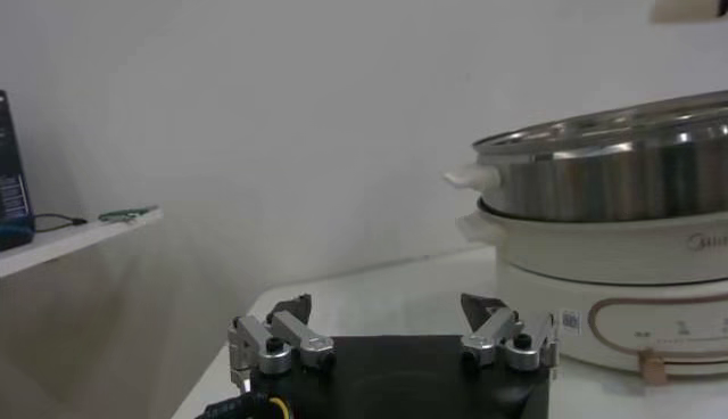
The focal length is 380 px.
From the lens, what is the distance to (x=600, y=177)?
300 mm

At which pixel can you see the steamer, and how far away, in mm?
[614, 183], 295 mm

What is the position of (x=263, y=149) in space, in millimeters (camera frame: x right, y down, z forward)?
(-194, -126, 721)

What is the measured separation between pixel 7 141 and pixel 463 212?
84.1cm

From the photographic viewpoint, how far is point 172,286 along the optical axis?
794 mm

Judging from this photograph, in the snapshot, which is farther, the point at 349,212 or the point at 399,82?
the point at 349,212

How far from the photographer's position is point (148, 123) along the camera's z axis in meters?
0.724

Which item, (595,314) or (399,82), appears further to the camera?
(399,82)

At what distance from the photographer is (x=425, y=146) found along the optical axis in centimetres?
70.2

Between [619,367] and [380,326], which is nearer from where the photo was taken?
[619,367]

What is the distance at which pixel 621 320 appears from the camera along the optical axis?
1.034 feet

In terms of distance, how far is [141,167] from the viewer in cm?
74.3

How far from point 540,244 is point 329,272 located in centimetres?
48.3

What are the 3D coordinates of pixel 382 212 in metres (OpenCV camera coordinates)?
(0.036, -0.006, 0.733)

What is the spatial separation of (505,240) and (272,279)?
0.522m

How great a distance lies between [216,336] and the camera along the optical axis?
0.813m

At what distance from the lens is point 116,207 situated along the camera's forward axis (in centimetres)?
76.1

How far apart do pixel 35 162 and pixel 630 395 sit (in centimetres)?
102.4
